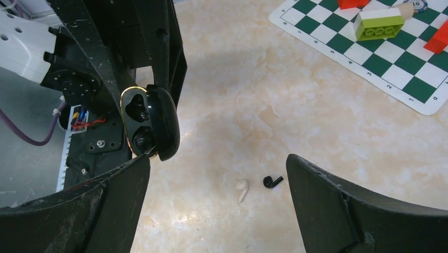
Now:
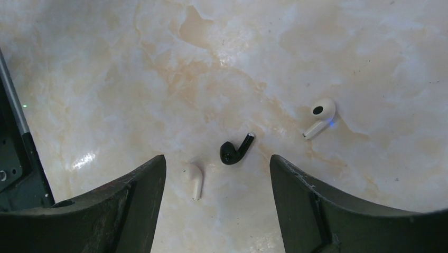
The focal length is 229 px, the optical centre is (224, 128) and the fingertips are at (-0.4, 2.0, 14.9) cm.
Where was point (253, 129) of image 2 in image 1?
[284, 175]
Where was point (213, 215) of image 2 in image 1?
[245, 214]
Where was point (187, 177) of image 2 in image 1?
[242, 187]
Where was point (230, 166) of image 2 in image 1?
[266, 189]
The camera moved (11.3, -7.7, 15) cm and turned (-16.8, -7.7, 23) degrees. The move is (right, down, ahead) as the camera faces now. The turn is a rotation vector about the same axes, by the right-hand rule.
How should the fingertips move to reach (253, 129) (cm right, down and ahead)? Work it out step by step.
Same point in image 1: (284, 175)
Lens distortion: small
With the camera's turn undone = (284, 175) rotated by (16.8, 7.7, -23) degrees = (318, 75)
Disparity in x = 318 - 253 = 65 px
Pixels from centre = 318 - 224 = 94 px
Depth = (focal length * move right - pixels from centre * move ahead) / disparity = (229 * 11.3 - 94 * 15) / 65 = (2587.7 - 1410) / 65 = 1177.7 / 65 = 18.1 cm
Right of the camera ≈ 2.4 cm
Down from the camera ≈ 0.2 cm
From the fingertips = (right, down, depth) - fingertips = (2.4, 0.2, 18.1) - (-0.4, 2.0, 14.9) = (2.8, -1.8, 3.2) cm
Between the fingers? no
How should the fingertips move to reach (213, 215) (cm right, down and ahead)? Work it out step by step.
Same point in image 1: (245, 214)
Lens distortion: small
With the camera's turn undone = (245, 214) rotated by (16.8, 7.7, -23) degrees = (292, 126)
Disparity in y = 126 - 215 = -89 px
Pixels from centre = 126 - 128 = -2 px
Depth = (focal length * move down - pixels from centre * move ahead) / disparity = (229 * (-7.7) - (-2) * 15) / (-89) = (-1763.3 - (-30)) / (-89) = -1733.3 / (-89) = 19.5 cm
Right of the camera = (x - centre x) * depth / focal length = (213 - 224) * 19.5 / 229 = -0.9 cm
Down from the camera = (y - centre y) * depth / focal length = (215 - 128) * 19.5 / 229 = 7.4 cm
From the fingertips = (right, down, depth) - fingertips = (-0.9, 7.4, 19.5) - (-0.4, 2.0, 14.9) = (-0.5, 5.4, 4.6) cm
Between the fingers? no
